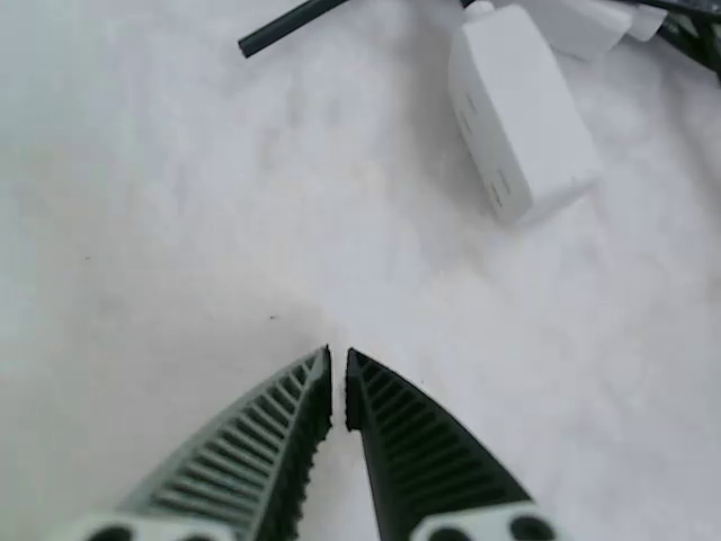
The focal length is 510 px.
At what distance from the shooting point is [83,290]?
162mm

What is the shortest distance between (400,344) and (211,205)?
0.074 metres

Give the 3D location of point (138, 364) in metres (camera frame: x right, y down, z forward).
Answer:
(-0.066, 0.031, 0.160)

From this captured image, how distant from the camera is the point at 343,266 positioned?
0.162 m

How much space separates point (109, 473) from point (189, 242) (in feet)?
0.239

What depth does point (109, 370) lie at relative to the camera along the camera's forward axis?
0.525 feet

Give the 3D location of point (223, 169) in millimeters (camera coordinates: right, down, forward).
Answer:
(-41, -31, 166)

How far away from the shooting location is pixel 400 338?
156 millimetres

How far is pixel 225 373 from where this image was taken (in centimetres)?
15.8

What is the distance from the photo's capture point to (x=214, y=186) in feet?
0.542

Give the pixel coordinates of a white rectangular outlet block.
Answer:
(519,113)

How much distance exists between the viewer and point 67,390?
6.16 inches

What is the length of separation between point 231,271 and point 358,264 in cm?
4.1

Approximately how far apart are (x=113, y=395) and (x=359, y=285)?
0.270 feet

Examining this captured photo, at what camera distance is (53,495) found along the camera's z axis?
15.4 cm
